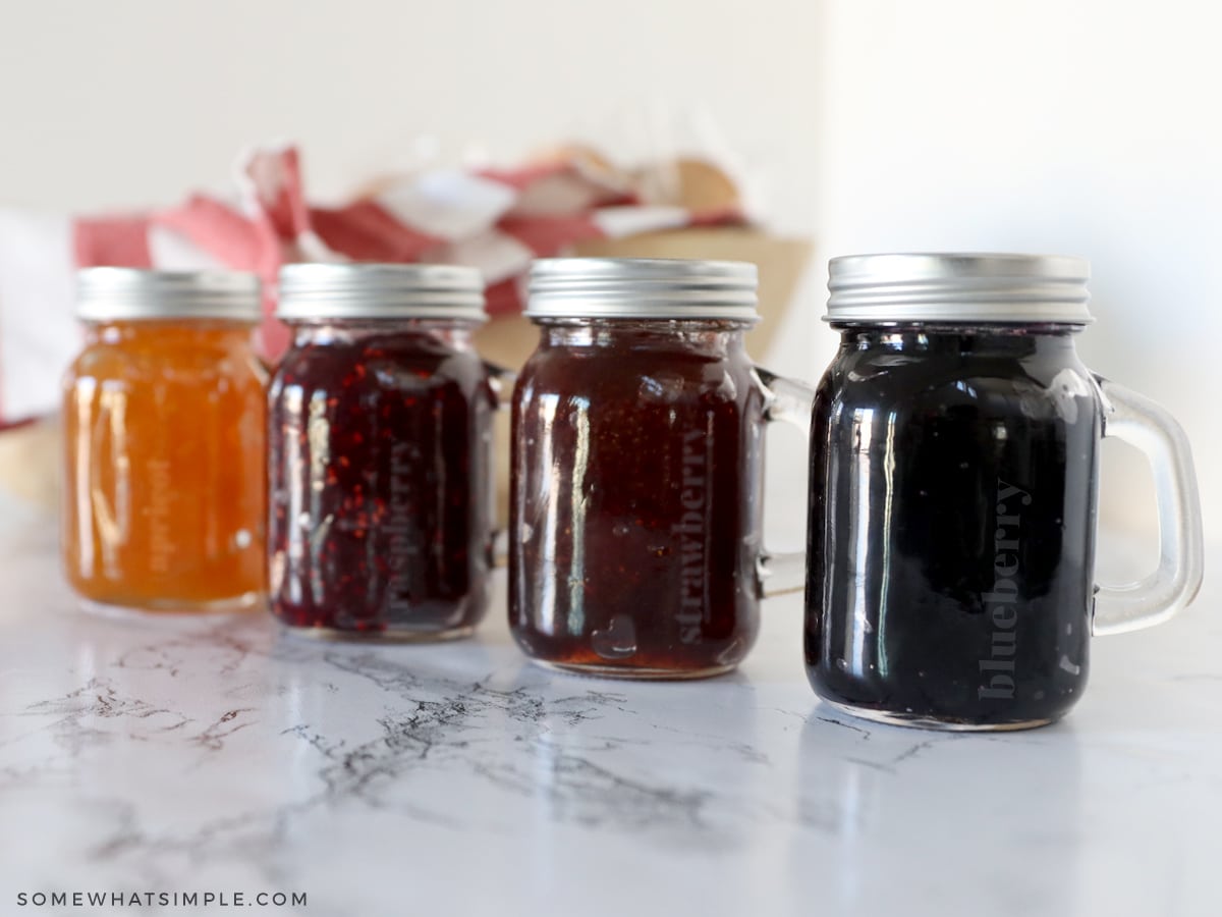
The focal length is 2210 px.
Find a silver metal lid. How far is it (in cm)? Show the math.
Position in the image: (959, 287)
Edges: (827, 287), (1089, 294)
Size in the image = √((1089 − 827)² + (294 − 287)²) = 262 px
True size ≈ 5.4 cm
Depth = focal length × true size / size in the image = 2210 × 5.4 / 262 = 45.5 cm
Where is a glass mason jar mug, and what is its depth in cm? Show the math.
Position in the image: (974, 493)
Edges: (970, 255), (974, 727)
Size in the image = √((974 − 970)² + (727 − 255)²) = 472 px
True size ≈ 9.8 cm
Depth = focal length × true size / size in the image = 2210 × 9.8 / 472 = 45.9 cm
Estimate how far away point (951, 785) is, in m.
0.44
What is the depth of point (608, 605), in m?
0.50
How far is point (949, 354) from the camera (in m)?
0.46
